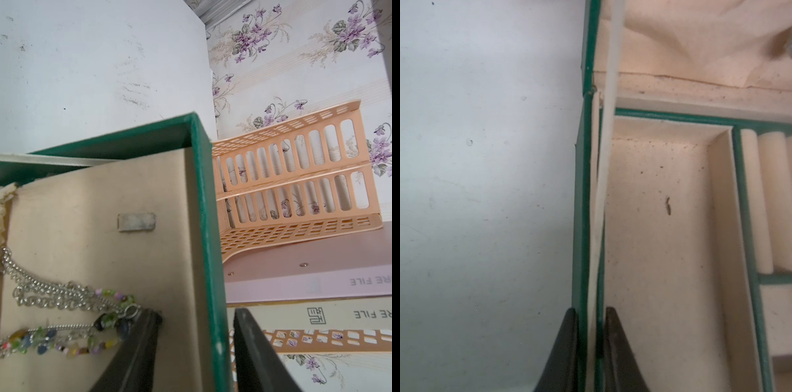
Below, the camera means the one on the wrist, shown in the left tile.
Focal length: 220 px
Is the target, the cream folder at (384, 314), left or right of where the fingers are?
right
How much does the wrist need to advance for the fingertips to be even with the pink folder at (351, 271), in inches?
3.0 inches
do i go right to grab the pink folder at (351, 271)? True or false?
true
